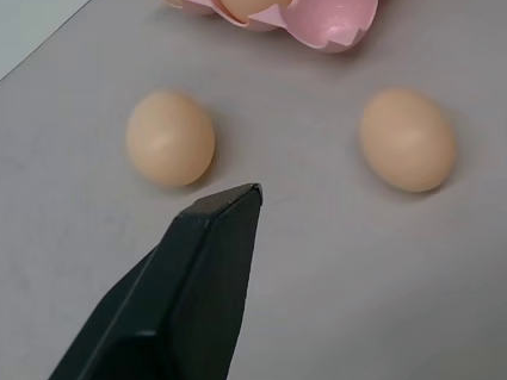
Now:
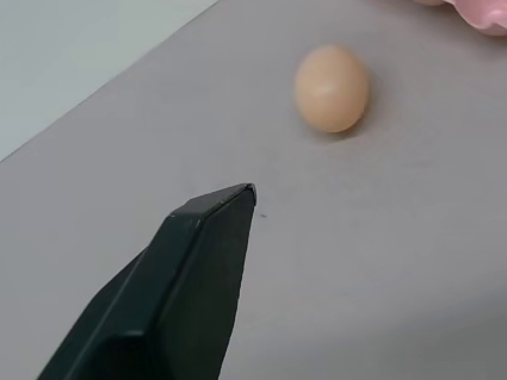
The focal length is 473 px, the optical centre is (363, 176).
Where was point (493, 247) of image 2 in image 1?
[377, 270]
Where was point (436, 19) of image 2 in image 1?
[270, 44]
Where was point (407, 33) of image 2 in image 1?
[246, 64]
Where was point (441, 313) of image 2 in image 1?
[340, 354]
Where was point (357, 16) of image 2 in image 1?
[188, 53]
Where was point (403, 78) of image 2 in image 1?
[250, 111]
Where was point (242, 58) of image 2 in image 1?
[63, 120]
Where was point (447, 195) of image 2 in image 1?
[320, 226]
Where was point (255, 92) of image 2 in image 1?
[86, 156]
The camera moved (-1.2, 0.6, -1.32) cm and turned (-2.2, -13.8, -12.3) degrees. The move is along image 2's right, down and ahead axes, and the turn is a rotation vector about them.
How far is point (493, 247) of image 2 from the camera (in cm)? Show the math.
In image 1: (377, 270)
Lens distortion: small
Corrected for the turn = (377, 270) rotated by (2.2, 13.8, 12.3) degrees = (473, 267)
Disparity in x = 473 - 493 = -20 px
Pixels from centre = 473 - 363 = 110 px
Depth = (focal length · move right - pixels from centre · move ahead) / disparity = (473 · (-1.2) - 110 · (-1.32)) / (-20) = (-567.6 - (-145.2)) / (-20) = -422.4 / (-20) = 21.1 cm
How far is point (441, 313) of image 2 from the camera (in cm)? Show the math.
In image 1: (340, 354)
Lens distortion: small
Corrected for the turn = (340, 354) rotated by (2.2, 13.8, 12.3) degrees = (418, 338)
Disparity in y = 338 - 313 = 25 px
Pixels from centre = 338 - 176 = 162 px
Depth = (focal length · move down - pixels from centre · move ahead) / disparity = (473 · 0.6 - 162 · (-1.32)) / 25 = (283.8 - (-213.84)) / 25 = 497.64 / 25 = 19.9 cm
